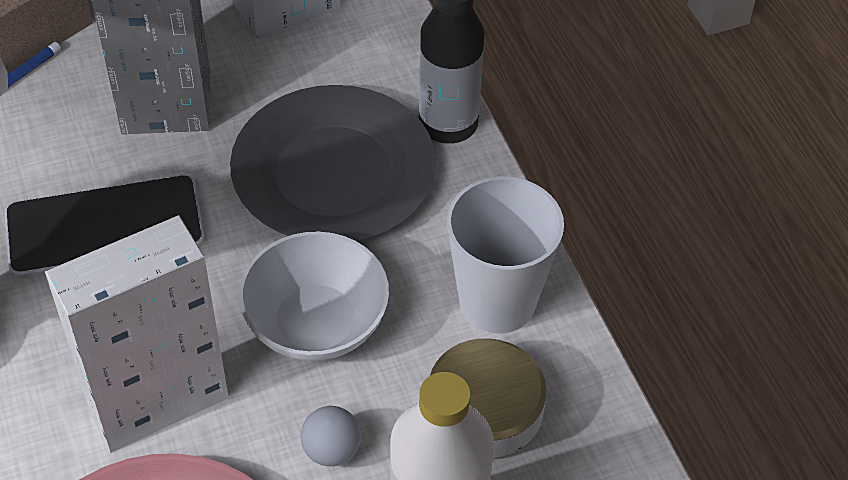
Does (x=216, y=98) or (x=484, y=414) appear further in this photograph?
(x=216, y=98)

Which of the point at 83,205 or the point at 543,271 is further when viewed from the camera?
the point at 83,205

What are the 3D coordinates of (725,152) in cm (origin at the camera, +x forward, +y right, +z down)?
(240.6, 48.1, -14.0)

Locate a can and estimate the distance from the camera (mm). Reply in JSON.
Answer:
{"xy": [500, 389], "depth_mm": 1076}

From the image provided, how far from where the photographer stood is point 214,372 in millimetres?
1073

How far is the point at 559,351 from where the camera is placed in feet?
3.732

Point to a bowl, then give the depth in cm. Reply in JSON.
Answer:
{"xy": [313, 295], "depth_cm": 116.0}

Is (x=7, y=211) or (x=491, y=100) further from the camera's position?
(x=491, y=100)

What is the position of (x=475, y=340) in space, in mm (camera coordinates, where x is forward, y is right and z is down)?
(1102, 38, 73)

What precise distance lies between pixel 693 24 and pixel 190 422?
1685 mm

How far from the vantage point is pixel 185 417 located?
1096 mm

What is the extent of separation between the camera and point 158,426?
1086 millimetres

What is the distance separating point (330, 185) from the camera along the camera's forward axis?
1225 mm

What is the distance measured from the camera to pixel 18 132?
4.129 ft

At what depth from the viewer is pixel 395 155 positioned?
1.241 meters

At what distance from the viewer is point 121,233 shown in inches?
46.73

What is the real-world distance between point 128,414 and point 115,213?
0.207 meters

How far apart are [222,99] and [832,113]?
56.94 inches

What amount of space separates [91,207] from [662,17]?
1579mm
